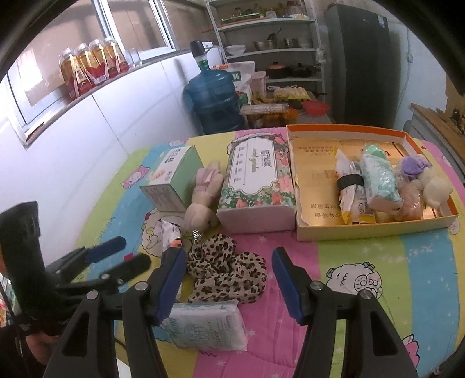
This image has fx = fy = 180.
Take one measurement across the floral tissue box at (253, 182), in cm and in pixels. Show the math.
Real size ≈ 8.0 cm
Edge pixels: (223, 185), (291, 180)
Size in the image = √((291 - 223)² + (185 - 180)²) = 68 px
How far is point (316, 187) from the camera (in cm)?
23.8
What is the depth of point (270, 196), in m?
0.180
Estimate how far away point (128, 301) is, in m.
0.061
